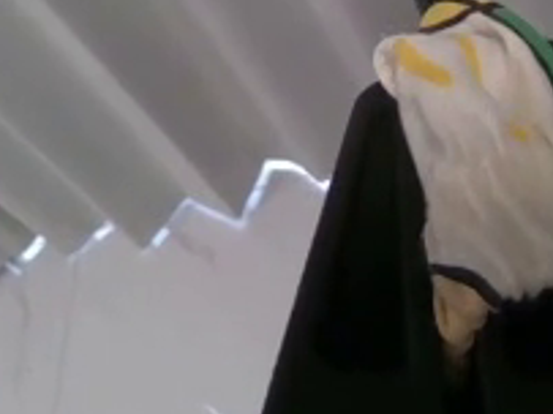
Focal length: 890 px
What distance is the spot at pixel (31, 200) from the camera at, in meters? 1.532 m
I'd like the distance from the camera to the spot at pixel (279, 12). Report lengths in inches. 49.0 in
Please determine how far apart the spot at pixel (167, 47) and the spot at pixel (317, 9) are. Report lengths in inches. 8.9 in
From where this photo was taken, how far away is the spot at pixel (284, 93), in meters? 1.389 m
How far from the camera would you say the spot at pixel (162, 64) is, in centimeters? 130.7 cm
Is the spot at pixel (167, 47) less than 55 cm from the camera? no
